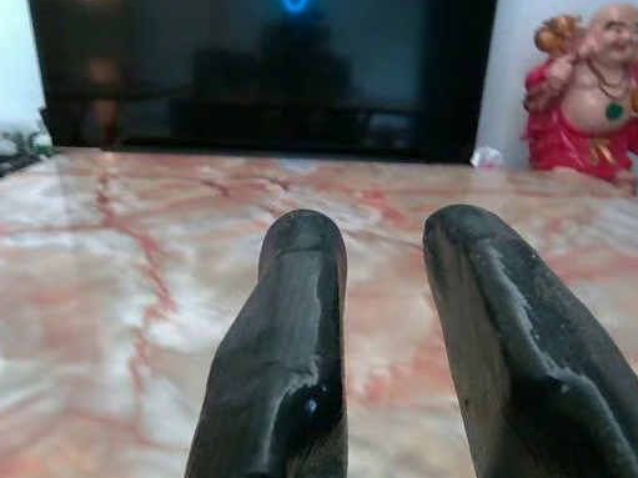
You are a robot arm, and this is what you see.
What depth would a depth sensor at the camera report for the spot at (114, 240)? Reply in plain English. Judging by eye, the spot at (114, 240) is 49.4 cm from the camera.
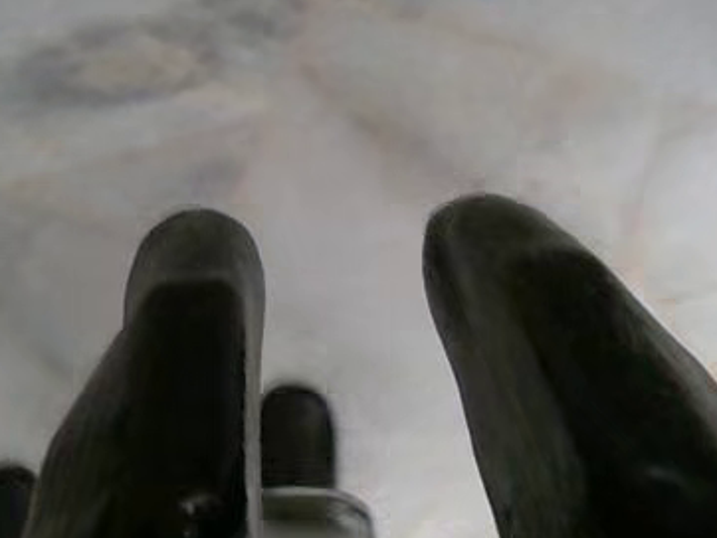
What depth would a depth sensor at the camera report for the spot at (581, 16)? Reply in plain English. Judging by eye, the spot at (581, 16) is 64.7 cm from the camera.
